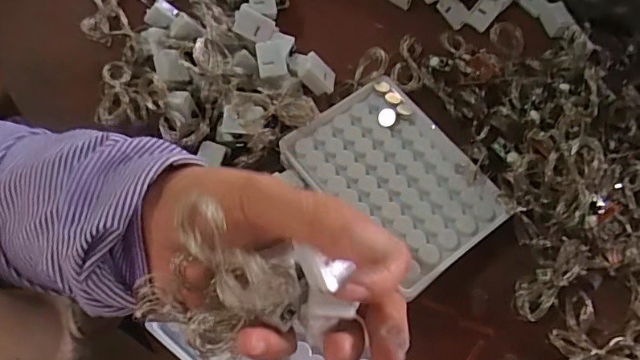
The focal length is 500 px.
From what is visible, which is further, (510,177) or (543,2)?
(543,2)

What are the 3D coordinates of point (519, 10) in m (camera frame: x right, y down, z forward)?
(0.174, -0.148, 0.436)

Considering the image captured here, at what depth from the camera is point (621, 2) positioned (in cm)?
38.8

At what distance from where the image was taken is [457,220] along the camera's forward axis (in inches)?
12.45

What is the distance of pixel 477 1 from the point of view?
0.42 meters

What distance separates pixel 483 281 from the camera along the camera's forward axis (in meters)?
0.32

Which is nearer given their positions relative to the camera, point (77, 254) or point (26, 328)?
point (77, 254)

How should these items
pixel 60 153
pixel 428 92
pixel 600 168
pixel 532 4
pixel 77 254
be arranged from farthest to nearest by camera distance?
pixel 532 4 > pixel 428 92 > pixel 600 168 > pixel 60 153 > pixel 77 254

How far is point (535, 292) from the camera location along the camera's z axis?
30.2 centimetres

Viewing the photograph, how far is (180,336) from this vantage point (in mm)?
300

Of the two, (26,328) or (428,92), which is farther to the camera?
(428,92)

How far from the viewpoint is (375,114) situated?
1.140ft

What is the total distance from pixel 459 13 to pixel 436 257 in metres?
0.23

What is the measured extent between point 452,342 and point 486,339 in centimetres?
2.2

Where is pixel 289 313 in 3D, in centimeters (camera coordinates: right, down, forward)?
(-1.4, 6.3, 23.4)

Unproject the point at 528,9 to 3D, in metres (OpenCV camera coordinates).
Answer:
(0.182, -0.149, 0.436)

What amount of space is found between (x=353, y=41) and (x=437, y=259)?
19.7 centimetres

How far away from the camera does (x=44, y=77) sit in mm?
385

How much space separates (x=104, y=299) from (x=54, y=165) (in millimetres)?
68

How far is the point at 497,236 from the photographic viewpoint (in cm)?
33.3

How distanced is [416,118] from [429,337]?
5.69 inches

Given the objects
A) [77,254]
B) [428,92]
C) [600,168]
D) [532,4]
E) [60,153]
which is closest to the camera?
[77,254]

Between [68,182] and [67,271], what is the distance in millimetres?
42
